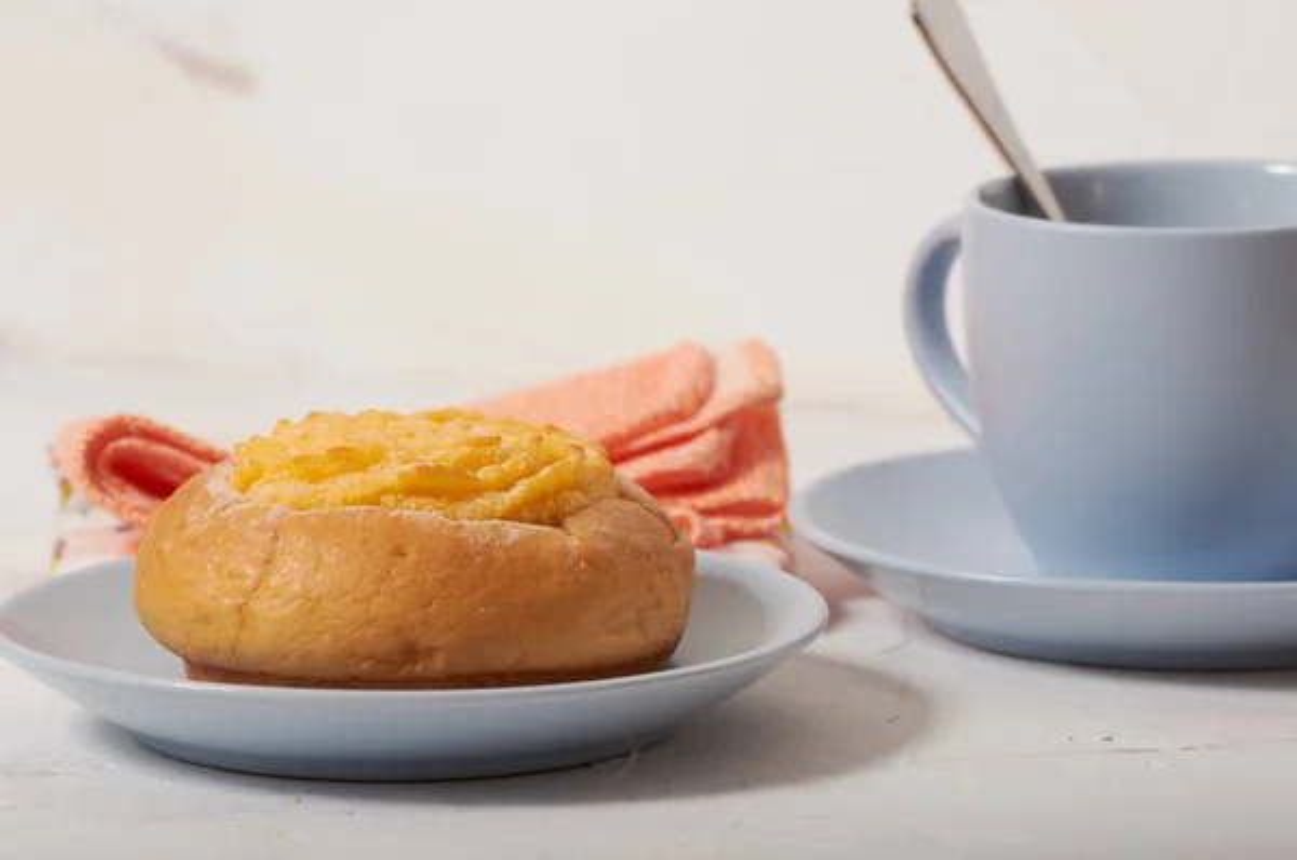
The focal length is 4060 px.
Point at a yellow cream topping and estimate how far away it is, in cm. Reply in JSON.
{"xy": [424, 465], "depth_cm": 73.1}
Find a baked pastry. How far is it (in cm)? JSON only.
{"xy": [416, 558], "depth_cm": 71.5}
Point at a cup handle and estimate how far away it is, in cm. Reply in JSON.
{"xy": [937, 325], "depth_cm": 88.0}
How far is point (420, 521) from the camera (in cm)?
72.1
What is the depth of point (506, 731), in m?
0.699
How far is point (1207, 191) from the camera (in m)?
0.867
